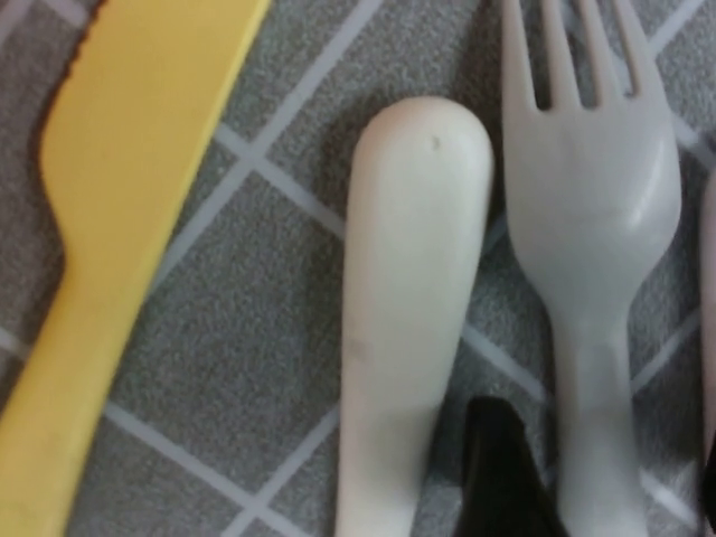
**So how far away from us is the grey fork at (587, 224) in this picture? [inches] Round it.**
4

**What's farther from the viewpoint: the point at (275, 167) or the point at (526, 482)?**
point at (275, 167)

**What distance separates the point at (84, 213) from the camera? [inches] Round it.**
4

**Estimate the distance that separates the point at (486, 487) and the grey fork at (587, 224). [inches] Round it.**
2

